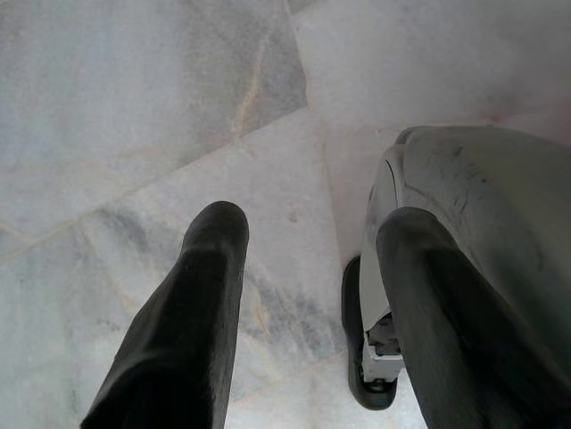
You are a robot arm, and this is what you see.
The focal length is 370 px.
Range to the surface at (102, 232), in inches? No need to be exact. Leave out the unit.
21
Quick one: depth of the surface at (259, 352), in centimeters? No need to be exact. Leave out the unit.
53
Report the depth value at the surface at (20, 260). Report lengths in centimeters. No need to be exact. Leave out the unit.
54
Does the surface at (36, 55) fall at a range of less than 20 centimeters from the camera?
Nope
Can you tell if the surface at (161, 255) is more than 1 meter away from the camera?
Nope
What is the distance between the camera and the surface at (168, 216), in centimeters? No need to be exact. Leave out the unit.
53
